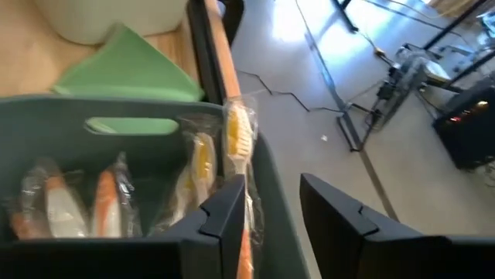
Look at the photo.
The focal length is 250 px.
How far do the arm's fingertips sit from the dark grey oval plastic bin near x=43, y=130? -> 114 mm
